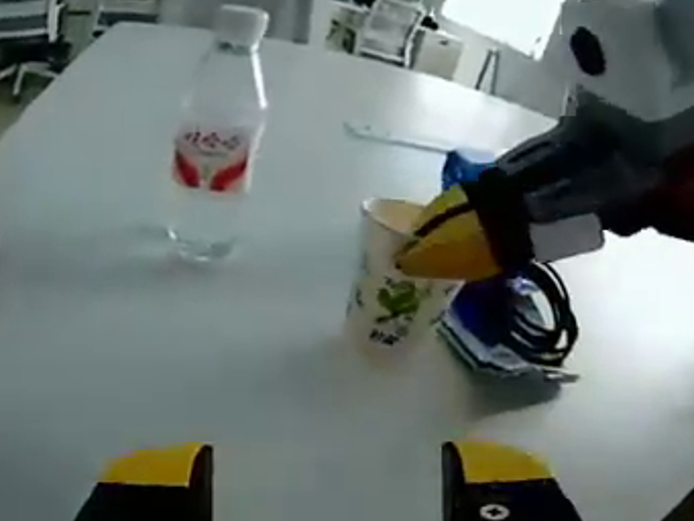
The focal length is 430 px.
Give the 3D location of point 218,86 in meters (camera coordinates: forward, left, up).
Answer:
(0.223, 0.072, 0.099)

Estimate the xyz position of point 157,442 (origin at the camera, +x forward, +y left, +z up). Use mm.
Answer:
(186, 93, -91)

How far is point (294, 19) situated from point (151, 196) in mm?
939

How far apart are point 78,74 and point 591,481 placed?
78.0 centimetres

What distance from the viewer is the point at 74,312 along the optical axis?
0.225 m

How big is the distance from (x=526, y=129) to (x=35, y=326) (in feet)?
3.706

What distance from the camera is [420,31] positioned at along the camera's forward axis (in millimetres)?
3178

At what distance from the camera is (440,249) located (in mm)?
193

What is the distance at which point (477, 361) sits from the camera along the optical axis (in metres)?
0.281

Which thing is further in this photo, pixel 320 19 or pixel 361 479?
pixel 320 19

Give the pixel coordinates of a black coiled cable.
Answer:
(552, 314)

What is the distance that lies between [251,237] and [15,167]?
0.246 metres

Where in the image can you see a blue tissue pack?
(481, 314)

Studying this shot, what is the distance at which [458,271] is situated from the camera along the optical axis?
0.628 feet

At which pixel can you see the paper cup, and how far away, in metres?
(391, 281), 0.221 metres

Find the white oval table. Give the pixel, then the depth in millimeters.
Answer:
(72, 365), 199 millimeters

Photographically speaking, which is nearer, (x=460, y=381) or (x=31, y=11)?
(x=460, y=381)

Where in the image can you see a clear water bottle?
(214,147)

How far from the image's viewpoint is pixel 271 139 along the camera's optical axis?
1.614 ft

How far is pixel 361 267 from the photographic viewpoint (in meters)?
0.233

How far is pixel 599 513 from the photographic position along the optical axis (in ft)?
0.710
